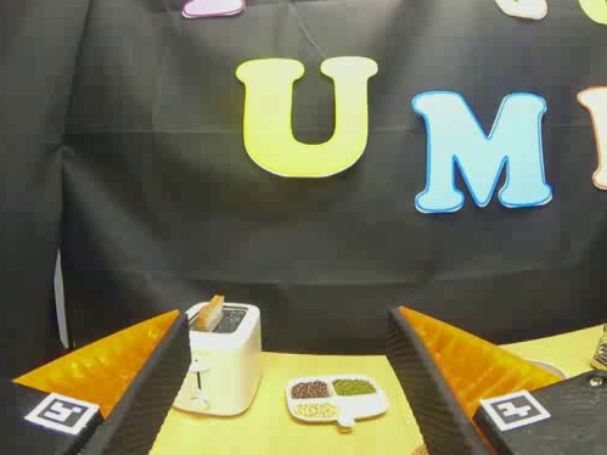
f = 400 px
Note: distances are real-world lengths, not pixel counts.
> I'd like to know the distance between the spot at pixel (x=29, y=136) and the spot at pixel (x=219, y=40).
51.3 centimetres
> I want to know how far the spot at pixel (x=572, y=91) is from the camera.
76.6 centimetres
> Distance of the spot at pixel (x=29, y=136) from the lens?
72.0 centimetres
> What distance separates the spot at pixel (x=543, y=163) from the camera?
77.5 centimetres
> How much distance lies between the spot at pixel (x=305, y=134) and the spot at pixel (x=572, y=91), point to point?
67.9 centimetres
